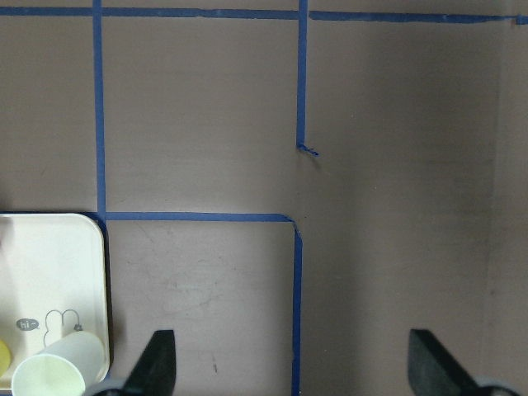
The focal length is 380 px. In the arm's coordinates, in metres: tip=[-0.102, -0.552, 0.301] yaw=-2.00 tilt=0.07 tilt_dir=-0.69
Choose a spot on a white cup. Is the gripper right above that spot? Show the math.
White cup: pixel (59, 379)
Spot straight below the gripper: (273, 235)
Offset right in the image ≈ -0.263 m
Offset up in the image ≈ -0.169 m
Image right, in the arm's axes = (cos(yaw), sin(yaw)) = (cos(-2.00), sin(-2.00)) = (-0.416, -0.909)
Image up, in the arm's axes = (-sin(yaw), cos(yaw)) = (0.909, -0.416)
Move = offset right × image right + offset up × image up = -0.263 × (-0.416, -0.909) + (-0.169) × (0.909, -0.416) = (-0.044, 0.309) m
Target = tip + move = (-0.102, -0.552) + (-0.044, 0.309) = (-0.146, -0.243) m
Distance to move = √((-0.044)² + 0.309²) = 0.312 m
Lined up (within 0.02 m)? 0.312 ≥ 0.02, so no
